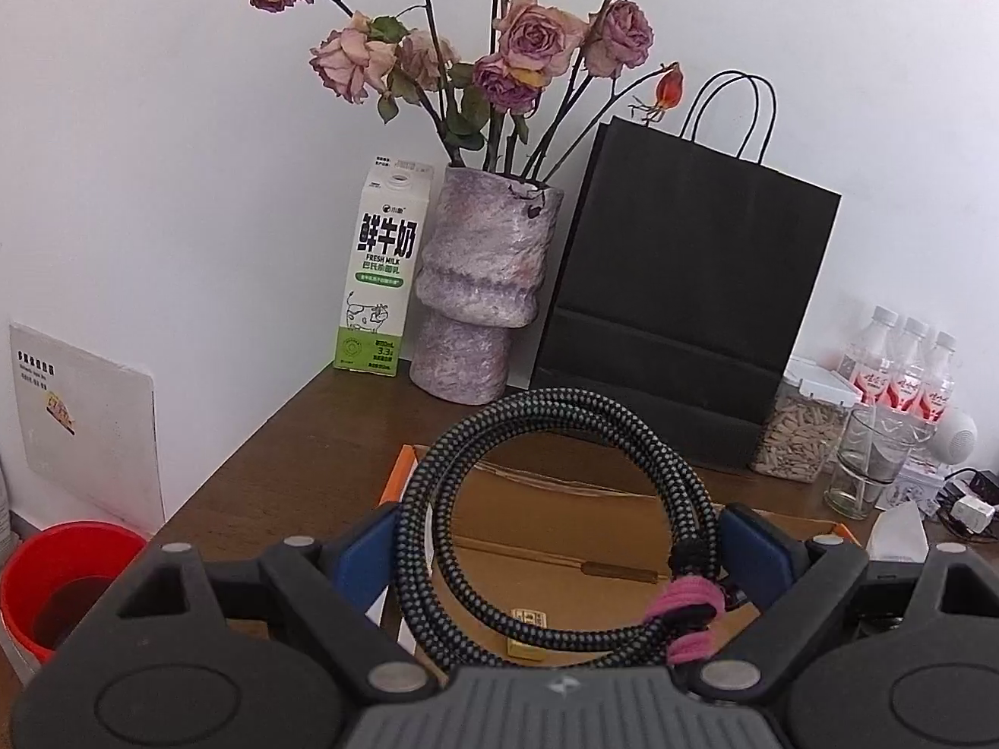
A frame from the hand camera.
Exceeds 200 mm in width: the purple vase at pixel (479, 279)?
No.
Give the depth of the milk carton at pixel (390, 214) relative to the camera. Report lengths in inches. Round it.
22 in.
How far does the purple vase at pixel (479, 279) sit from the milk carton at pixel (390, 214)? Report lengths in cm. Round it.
12 cm.
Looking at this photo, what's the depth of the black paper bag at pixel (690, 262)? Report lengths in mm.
555 mm.
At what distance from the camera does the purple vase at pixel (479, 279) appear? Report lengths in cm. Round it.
54 cm.
